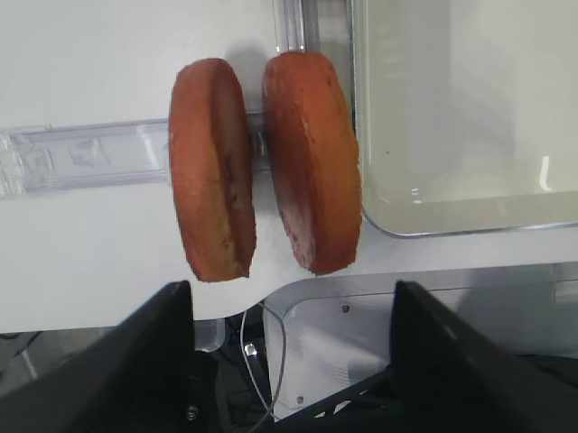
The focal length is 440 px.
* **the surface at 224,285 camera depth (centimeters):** 28
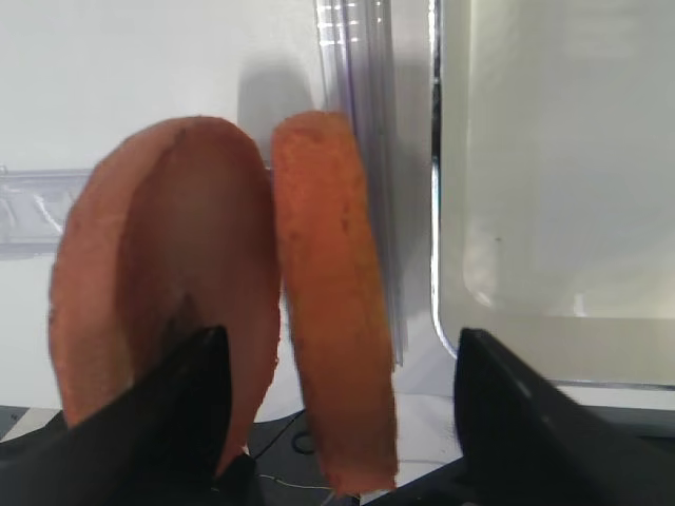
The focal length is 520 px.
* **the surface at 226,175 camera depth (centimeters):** 14
